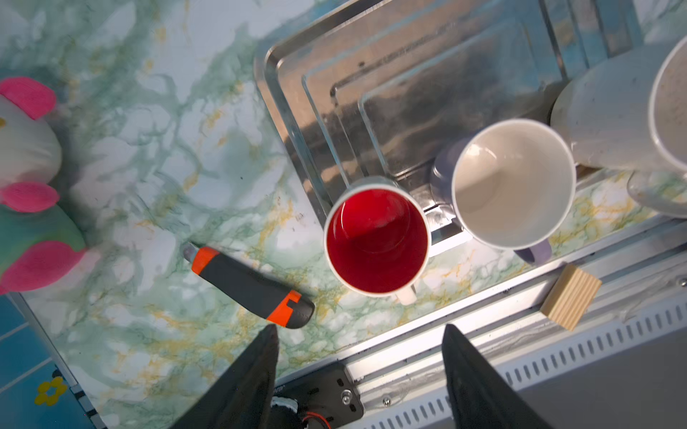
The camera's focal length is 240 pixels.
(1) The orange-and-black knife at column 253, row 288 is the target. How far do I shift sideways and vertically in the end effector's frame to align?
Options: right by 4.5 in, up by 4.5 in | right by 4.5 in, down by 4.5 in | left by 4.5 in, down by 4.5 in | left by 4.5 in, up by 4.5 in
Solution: left by 4.5 in, down by 4.5 in
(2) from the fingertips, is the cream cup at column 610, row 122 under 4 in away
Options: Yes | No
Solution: No
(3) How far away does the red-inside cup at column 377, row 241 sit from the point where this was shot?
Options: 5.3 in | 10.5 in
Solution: 10.5 in
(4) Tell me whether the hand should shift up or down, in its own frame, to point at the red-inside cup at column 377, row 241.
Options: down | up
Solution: down
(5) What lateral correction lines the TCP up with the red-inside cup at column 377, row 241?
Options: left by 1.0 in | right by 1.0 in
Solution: right by 1.0 in
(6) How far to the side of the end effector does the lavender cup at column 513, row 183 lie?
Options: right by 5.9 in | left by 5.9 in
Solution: right by 5.9 in
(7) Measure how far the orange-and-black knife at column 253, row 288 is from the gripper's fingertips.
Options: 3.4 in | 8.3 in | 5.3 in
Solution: 8.3 in
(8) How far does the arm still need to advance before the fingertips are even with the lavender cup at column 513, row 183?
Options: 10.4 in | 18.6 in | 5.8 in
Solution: 5.8 in
